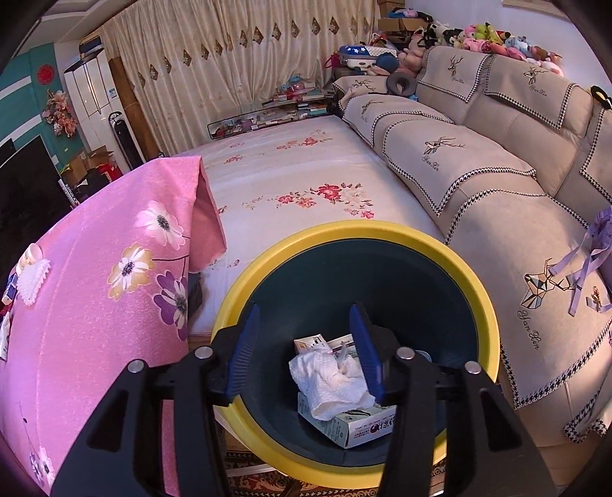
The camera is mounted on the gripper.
Q1. Quick one: depth of the spot at <326, 183>, in cm?
A1. 115.4 cm or so.

Q2. Which is at a greater distance from the camera, the spot at <453, 215> or the spot at <243, 218>?
A2. The spot at <243, 218>.

Q3. Can you tell how far the spot at <409, 192> is from the camera, in cm?
A3. 101.8 cm.

